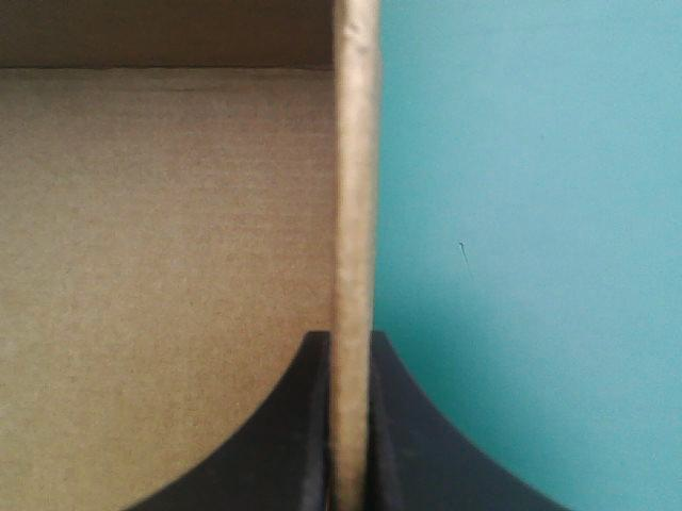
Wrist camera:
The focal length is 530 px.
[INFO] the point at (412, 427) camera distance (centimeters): 8
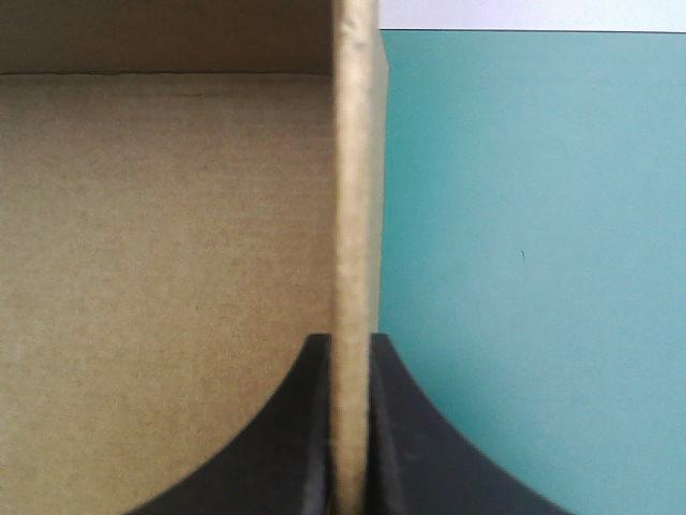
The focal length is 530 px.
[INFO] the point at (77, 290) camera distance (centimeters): 18
